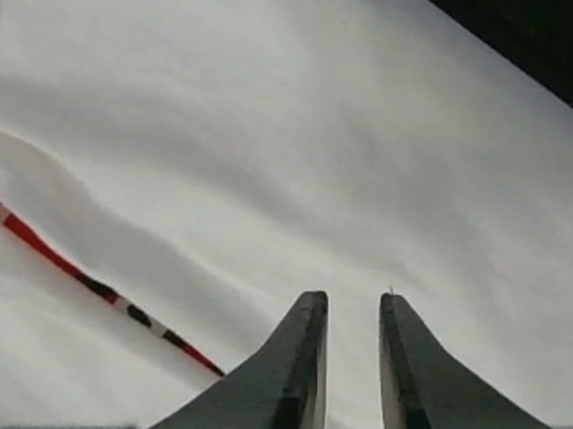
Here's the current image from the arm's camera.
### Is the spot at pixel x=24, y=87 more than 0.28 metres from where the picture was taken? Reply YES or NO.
NO

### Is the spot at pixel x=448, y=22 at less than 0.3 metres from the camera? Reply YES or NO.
YES

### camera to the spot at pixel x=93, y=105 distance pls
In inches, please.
roughly 8.0 inches

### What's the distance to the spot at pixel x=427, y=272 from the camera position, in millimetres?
roughly 183 millimetres

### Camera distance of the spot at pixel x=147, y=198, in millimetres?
roughly 210 millimetres

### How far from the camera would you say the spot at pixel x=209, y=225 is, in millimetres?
roughly 206 millimetres

